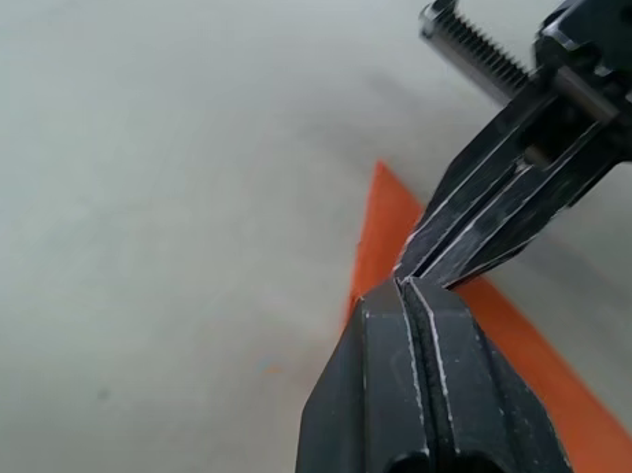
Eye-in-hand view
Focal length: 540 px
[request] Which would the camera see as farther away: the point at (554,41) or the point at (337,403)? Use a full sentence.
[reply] When the point at (554,41) and the point at (337,403) are compared by camera distance, the farther is the point at (554,41).
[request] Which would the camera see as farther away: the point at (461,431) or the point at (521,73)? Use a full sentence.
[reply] When the point at (461,431) and the point at (521,73) are compared by camera distance, the farther is the point at (521,73).
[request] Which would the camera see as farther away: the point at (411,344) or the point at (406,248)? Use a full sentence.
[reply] When the point at (411,344) and the point at (406,248) are compared by camera distance, the farther is the point at (406,248).
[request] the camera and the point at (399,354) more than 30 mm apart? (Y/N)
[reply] Y
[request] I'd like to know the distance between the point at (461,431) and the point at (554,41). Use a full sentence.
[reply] A straight line from the point at (461,431) to the point at (554,41) would be 107 mm long.
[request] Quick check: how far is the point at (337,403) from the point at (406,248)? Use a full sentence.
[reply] Measured point to point, the point at (337,403) and the point at (406,248) are 73 mm apart.
